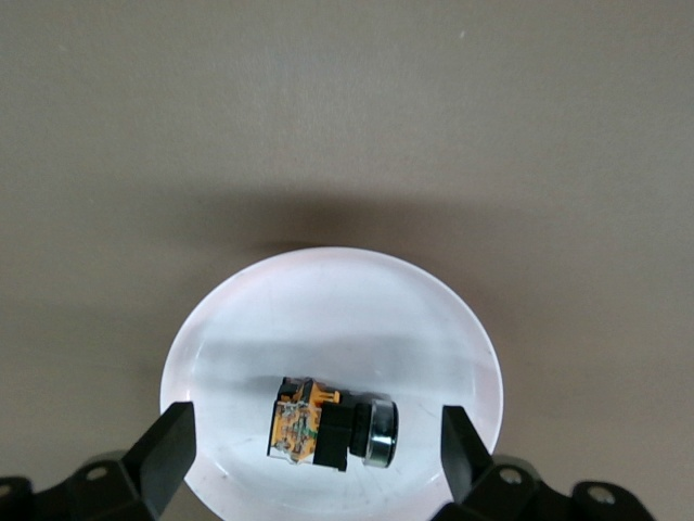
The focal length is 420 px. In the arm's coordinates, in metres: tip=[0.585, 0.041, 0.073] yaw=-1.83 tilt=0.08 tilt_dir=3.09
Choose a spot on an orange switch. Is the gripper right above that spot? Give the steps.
Orange switch: at (325, 424)
Spot straight below the gripper: (327, 343)
Error right in the picture ≈ 0.000 m
Error up in the picture ≈ -0.033 m
Picture right, in the arm's axes = (cos(yaw), sin(yaw)) = (cos(-1.83), sin(-1.83)) = (-0.256, -0.967)
Picture up, in the arm's axes = (-sin(yaw), cos(yaw)) = (0.967, -0.256)
Move = error right · picture right + error up · picture up = 0.000 · (-0.256, -0.967) + (-0.033) · (0.967, -0.256) = (-0.032, 0.008) m
Goal = tip + move = (0.585, 0.041) + (-0.032, 0.008) = (0.553, 0.049) m
Length of the move = √((-0.032)² + 0.008²) = 0.033 m
Lined up (within 0.02 m)? 0.033 ≥ 0.02, so no
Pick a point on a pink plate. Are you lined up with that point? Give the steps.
Pink plate: at (325, 314)
Spot straight below the gripper: (327, 343)
Error right in the picture ≈ -0.001 m
Error up in the picture ≈ 0.018 m
Picture right, in the arm's axes = (cos(yaw), sin(yaw)) = (cos(-1.83), sin(-1.83)) = (-0.256, -0.967)
Picture up, in the arm's axes = (-sin(yaw), cos(yaw)) = (0.967, -0.256)
Move = error right · picture right + error up · picture up = -0.001 · (-0.256, -0.967) + 0.018 · (0.967, -0.256) = (0.018, -0.004) m
Goal = tip + move = (0.585, 0.041) + (0.018, -0.004) = (0.603, 0.037) m
Length of the move = √(0.018² + (-0.004)²) = 0.018 m
Lined up (within 0.02 m)? 0.018 < 0.02, so yes
